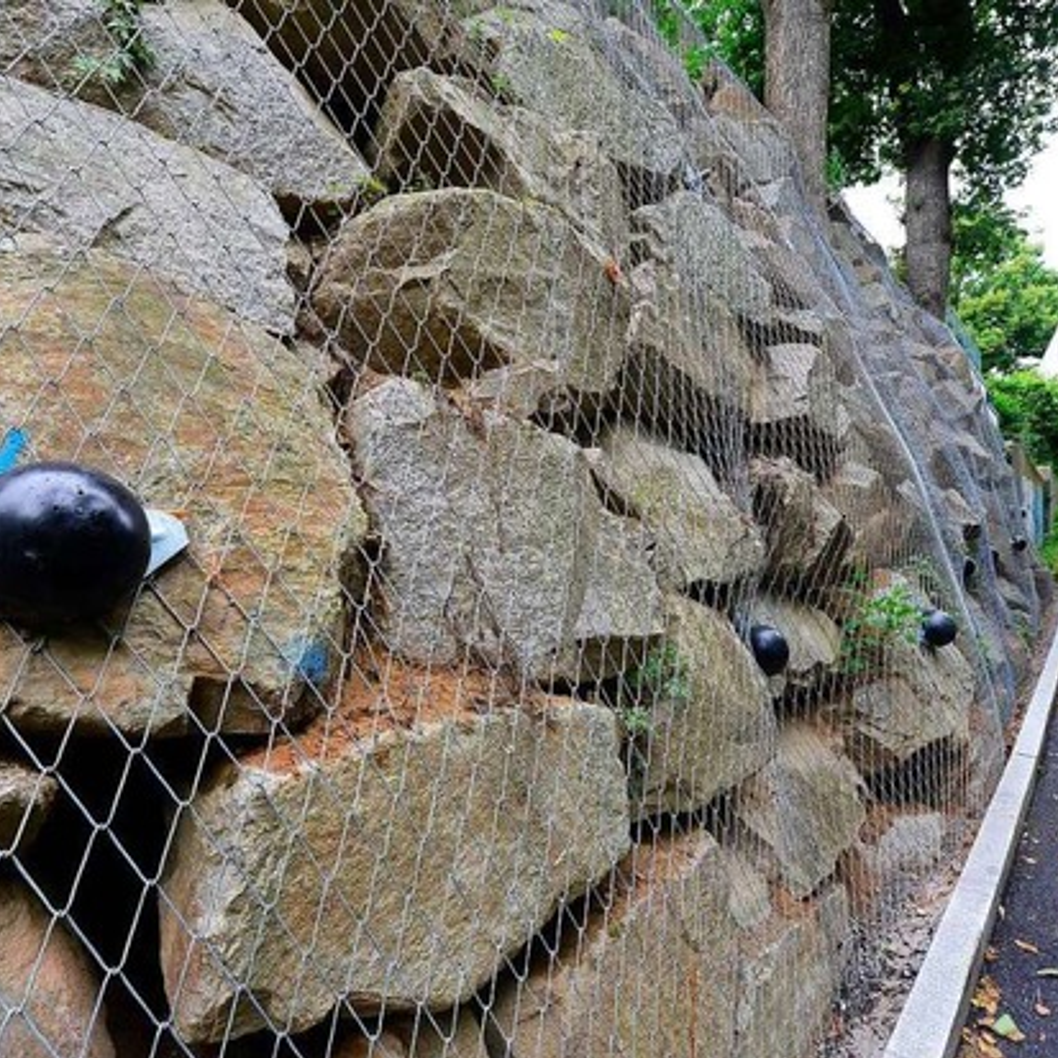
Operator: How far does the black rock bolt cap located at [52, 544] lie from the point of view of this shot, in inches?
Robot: 35.4 inches
